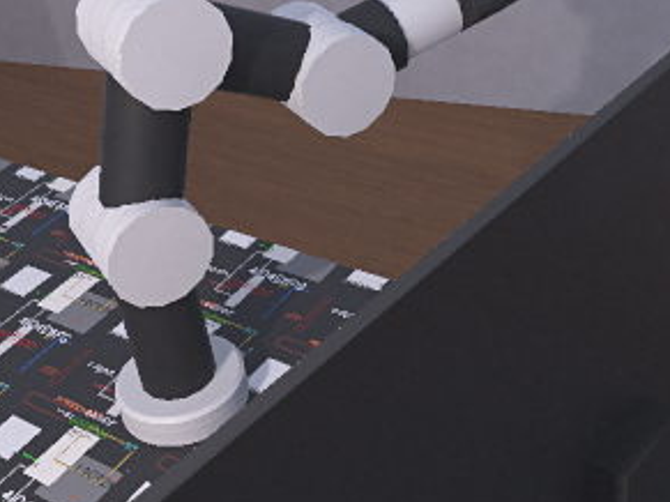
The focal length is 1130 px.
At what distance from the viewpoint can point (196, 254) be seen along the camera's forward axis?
3.077ft

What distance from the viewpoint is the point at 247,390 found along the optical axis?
106.0 centimetres

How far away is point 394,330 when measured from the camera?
418mm

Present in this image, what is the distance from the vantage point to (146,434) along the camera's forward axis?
1023mm

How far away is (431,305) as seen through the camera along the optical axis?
0.431 m

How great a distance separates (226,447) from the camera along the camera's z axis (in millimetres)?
366

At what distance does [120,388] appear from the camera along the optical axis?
3.436 ft
